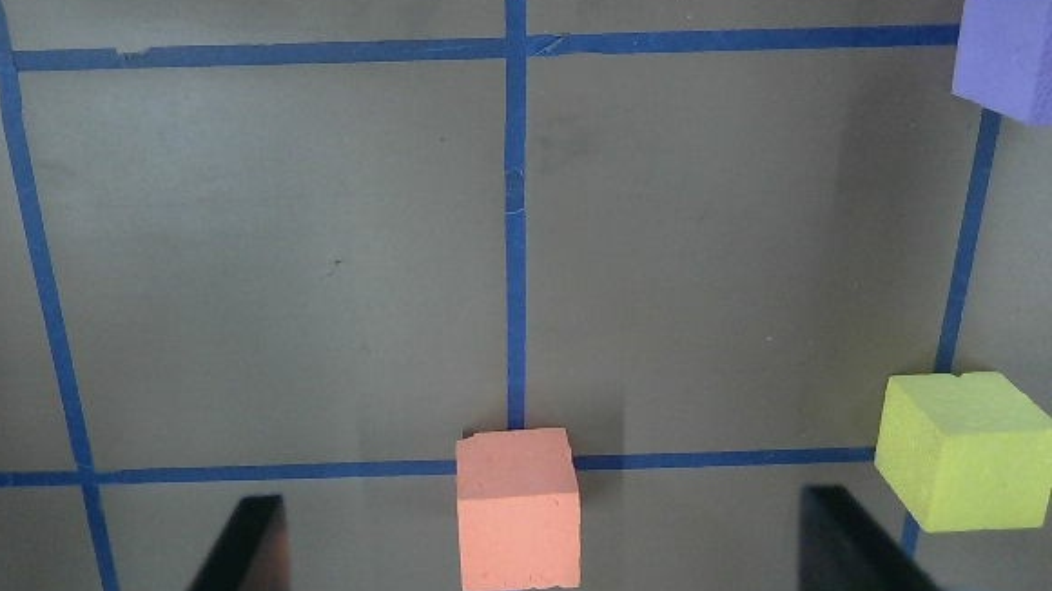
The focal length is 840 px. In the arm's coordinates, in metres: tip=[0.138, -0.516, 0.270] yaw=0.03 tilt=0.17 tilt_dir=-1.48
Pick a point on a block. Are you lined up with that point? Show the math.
Block: pixel (517, 495)
Going straight down, the gripper lands at: (493, 172)
Offset right in the image ≈ 0.008 m
Offset up in the image ≈ -0.152 m
Image right, in the arm's axes = (cos(yaw), sin(yaw)) = (cos(0.03), sin(0.03)) = (1.000, 0.030)
Image up, in the arm's axes = (-sin(yaw), cos(yaw)) = (-0.030, 1.000)
Move = offset right * image right + offset up * image up = 0.008 * (1.000, 0.030) + (-0.152) * (-0.030, 1.000) = (0.013, -0.152) m
Goal = tip + move = (0.138, -0.516) + (0.013, -0.152) = (0.151, -0.668) m
Distance to move = sqrt(0.013^2 + (-0.152)^2) = 0.153 m
Lined up (within 0.02 m)? 0.153 >= 0.02, so no
